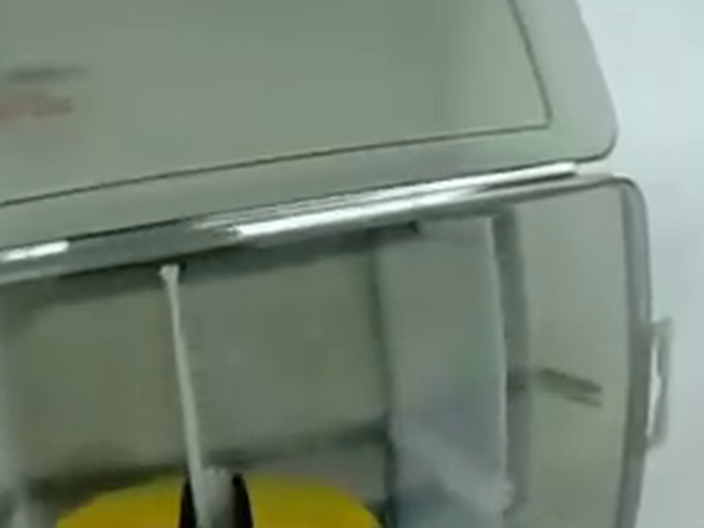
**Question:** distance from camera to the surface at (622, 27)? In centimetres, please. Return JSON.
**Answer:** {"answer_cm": 18.0}

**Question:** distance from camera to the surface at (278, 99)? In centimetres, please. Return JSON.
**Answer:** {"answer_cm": 11.9}

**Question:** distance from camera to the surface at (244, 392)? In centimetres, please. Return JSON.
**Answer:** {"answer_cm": 13.6}

